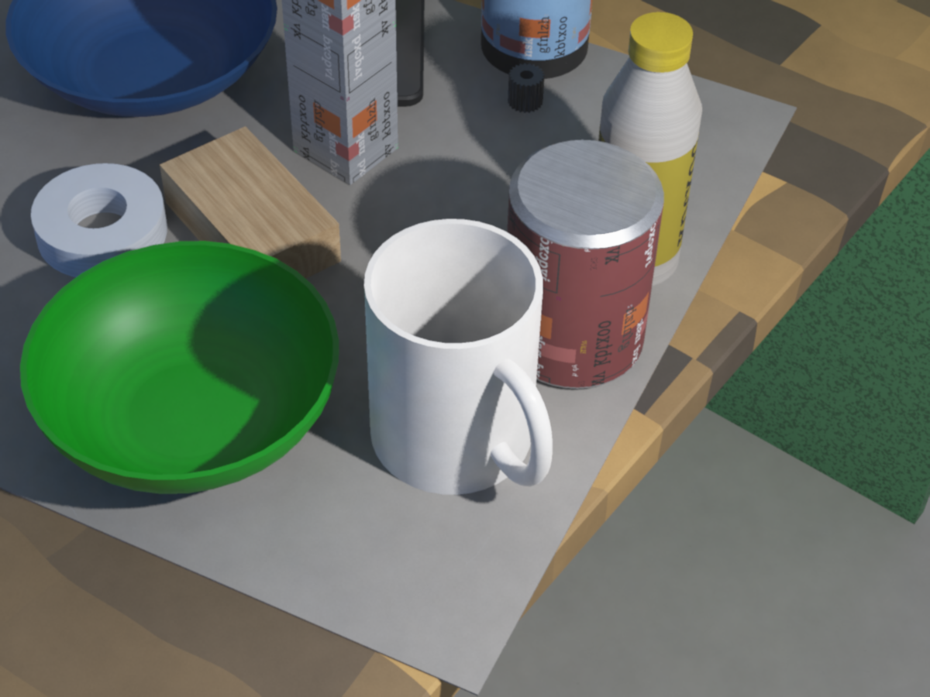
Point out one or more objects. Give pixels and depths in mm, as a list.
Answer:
- bowl (180, 365): 880 mm

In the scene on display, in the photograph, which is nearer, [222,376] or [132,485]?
[132,485]

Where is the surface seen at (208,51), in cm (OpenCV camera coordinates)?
(-15.6, -18.1, 104.6)

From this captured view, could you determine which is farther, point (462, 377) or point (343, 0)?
point (343, 0)

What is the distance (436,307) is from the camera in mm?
846

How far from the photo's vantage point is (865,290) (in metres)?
1.55

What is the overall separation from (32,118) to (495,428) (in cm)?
38.0

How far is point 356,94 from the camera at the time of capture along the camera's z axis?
93.3cm

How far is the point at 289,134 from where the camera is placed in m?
1.00

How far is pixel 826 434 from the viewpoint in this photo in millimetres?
1711

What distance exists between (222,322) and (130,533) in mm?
130

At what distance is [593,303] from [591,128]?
0.703 ft

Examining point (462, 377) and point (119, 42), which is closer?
point (462, 377)

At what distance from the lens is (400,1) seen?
1.07 metres

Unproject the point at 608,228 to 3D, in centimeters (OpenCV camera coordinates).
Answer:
(6.7, -5.6, 80.0)

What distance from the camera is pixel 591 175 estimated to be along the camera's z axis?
2.703 ft

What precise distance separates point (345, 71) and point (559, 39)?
0.540 ft

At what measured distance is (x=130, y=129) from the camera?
3.295ft
